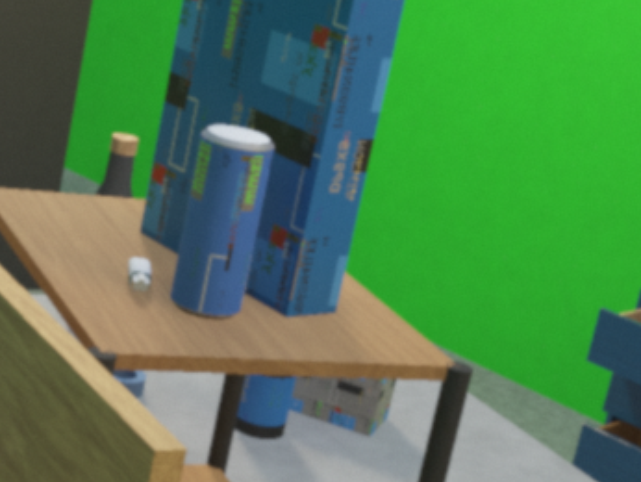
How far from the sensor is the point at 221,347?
1117 mm

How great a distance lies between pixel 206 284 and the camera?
3.792 ft

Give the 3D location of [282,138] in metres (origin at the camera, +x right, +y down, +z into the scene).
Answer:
(-0.028, -0.077, 1.201)

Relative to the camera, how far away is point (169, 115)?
1300 millimetres

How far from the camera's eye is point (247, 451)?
163.7 centimetres

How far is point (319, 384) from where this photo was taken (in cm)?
174.8

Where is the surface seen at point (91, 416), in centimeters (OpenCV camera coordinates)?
(-13.5, 10.3, 94.9)

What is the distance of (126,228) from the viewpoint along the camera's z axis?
4.394 feet

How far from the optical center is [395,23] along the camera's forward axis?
1.177 metres

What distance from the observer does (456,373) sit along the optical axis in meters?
1.176

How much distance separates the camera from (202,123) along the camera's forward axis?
4.164 feet
